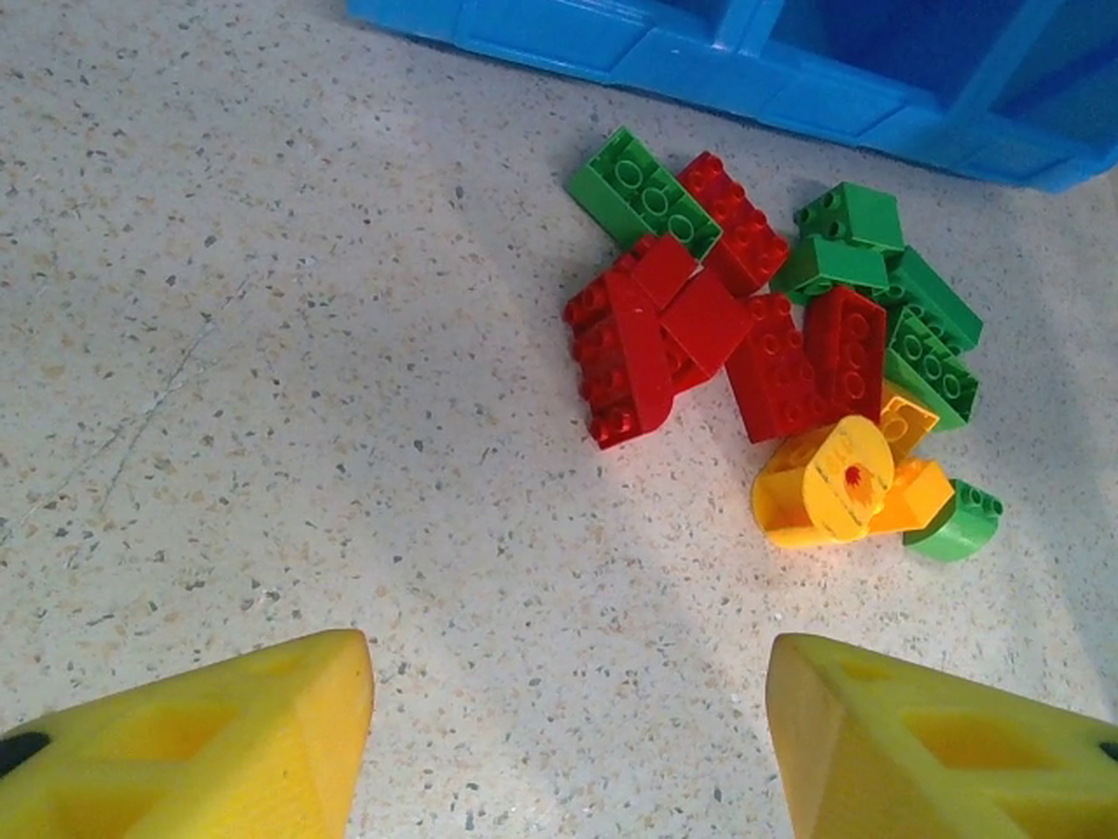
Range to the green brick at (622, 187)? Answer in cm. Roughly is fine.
approx. 28 centimetres
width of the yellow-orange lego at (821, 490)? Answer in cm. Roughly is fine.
approx. 7 centimetres
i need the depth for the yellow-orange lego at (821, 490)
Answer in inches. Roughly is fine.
approx. 11 inches
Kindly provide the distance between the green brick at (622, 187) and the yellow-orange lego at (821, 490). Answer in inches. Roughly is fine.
approx. 6 inches
